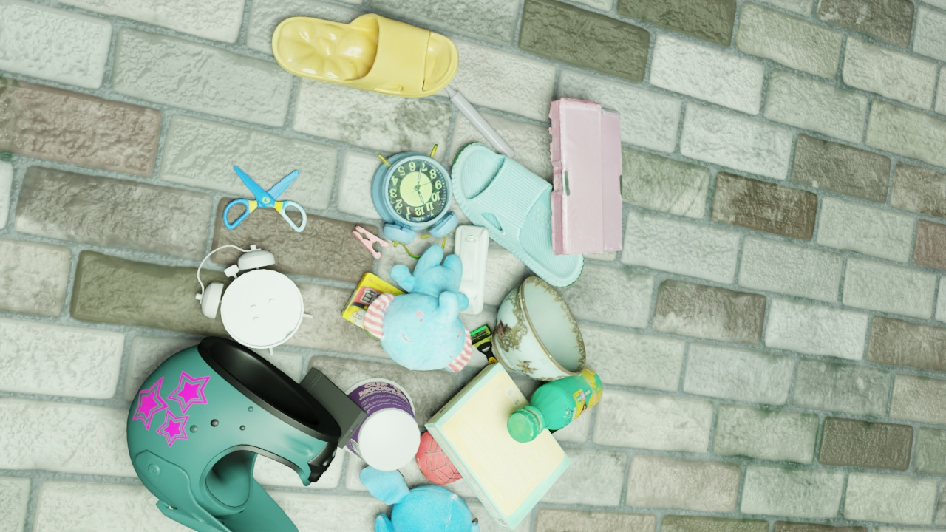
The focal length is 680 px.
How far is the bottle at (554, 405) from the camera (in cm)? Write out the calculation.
Edges: (509, 434), (598, 375)
Physical size: about 15.6 cm
Apparent size = sqrt((598 - 509)^2 + (434 - 375)^2) = 107 px
Depth = focal length * physical size / apparent size = 680 * 15.6 / 107 = 99.1 cm
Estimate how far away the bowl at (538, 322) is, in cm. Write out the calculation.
Edges: (538, 277), (538, 380)
Physical size: about 15.4 cm
Apparent size = 380 - 277 = 103 px
Depth = focal length * physical size / apparent size = 680 * 15.4 / 103 = 101.7 cm
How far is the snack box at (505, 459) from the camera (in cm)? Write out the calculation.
Edges: (458, 391), (540, 499)
Physical size: about 19.8 cm
Apparent size = sqrt((540 - 458)^2 + (499 - 391)^2) = 136 px
Depth = focal length * physical size / apparent size = 680 * 19.8 / 136 = 99.0 cm
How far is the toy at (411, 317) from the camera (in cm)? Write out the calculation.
Edges: (432, 245), (432, 370)
Physical size: about 17.6 cm
Apparent size = 370 - 245 = 125 px
Depth = focal length * physical size / apparent size = 680 * 17.6 / 125 = 95.7 cm
